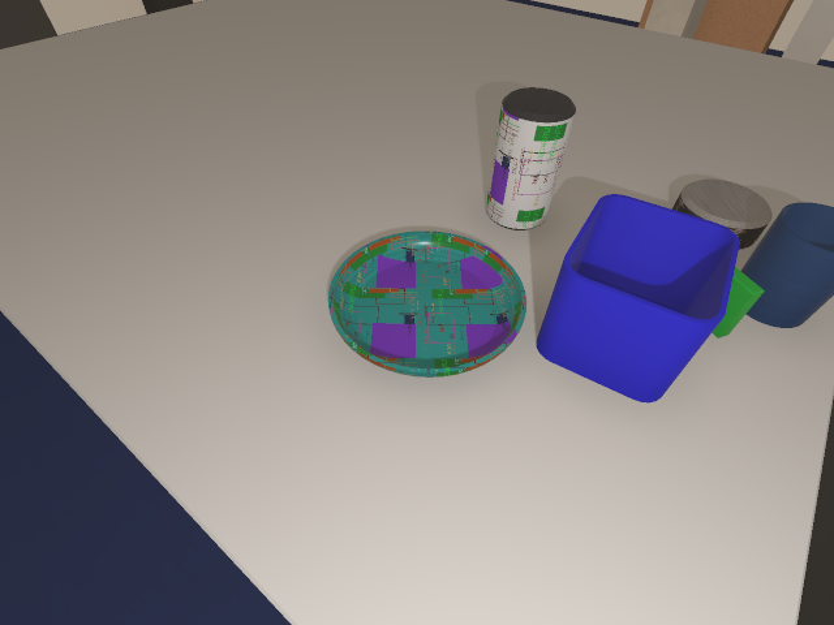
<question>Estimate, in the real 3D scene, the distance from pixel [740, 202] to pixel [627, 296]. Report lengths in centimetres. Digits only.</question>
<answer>28</answer>
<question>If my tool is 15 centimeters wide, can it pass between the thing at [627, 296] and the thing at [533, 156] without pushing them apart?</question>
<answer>no</answer>
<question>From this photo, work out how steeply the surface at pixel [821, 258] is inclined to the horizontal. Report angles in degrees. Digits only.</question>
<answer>89</answer>
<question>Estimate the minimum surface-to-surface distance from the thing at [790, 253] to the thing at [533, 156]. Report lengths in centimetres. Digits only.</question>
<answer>18</answer>
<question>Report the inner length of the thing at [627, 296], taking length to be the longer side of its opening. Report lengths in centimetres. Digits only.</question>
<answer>11</answer>
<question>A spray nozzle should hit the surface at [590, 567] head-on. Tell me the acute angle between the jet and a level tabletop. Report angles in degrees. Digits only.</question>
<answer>90</answer>
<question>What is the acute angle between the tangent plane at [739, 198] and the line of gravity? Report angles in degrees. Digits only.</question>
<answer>90</answer>
